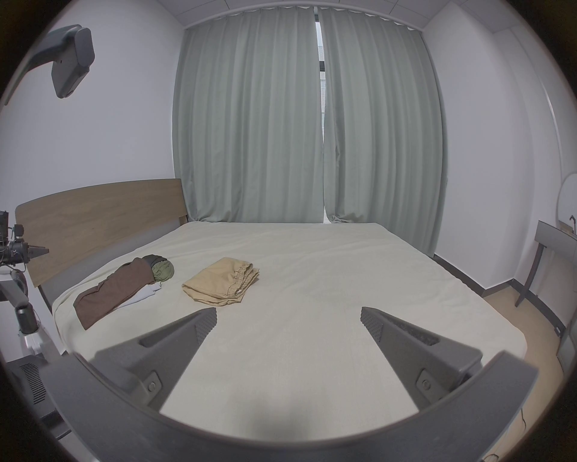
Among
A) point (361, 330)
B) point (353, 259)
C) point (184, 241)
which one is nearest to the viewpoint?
point (361, 330)

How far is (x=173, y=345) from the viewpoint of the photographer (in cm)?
4.9

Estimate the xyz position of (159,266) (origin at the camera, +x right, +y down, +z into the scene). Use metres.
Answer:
(-0.608, 0.163, 0.602)

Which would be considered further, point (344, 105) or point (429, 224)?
point (429, 224)

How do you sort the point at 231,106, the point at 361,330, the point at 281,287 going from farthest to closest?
the point at 231,106
the point at 281,287
the point at 361,330

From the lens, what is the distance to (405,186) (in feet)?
4.068

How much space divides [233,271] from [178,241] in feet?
2.317

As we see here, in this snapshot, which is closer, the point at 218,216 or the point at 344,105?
the point at 344,105

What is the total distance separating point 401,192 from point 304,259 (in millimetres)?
1230

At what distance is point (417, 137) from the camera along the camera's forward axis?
1.068 meters

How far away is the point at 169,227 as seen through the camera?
49.90 inches

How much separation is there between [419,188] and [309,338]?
1637mm

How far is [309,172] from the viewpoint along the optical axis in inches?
52.75

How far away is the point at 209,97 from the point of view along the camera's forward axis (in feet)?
3.705

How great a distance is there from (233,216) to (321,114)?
126.9 centimetres

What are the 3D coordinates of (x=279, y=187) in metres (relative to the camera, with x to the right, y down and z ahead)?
(-0.076, -0.405, 1.410)

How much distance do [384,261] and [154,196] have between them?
173.3 cm

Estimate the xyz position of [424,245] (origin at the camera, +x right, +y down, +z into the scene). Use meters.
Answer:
(1.482, 0.145, 1.350)

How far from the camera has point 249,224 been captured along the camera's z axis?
4.700ft

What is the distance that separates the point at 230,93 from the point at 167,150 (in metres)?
0.837

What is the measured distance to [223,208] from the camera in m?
1.476

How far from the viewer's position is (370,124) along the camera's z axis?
1106mm
